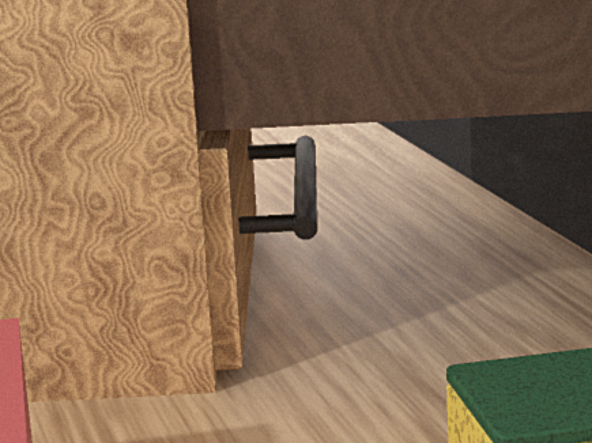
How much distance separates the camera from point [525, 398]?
About 58.0 centimeters
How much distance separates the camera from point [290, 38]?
About 67.3 centimeters
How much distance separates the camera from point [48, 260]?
About 69.0 centimeters
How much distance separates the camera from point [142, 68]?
About 66.7 centimeters
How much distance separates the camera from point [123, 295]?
About 69.4 centimeters
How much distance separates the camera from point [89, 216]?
About 68.4 centimeters
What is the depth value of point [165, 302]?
About 69.5 centimeters
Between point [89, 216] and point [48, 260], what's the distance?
About 2.6 centimeters
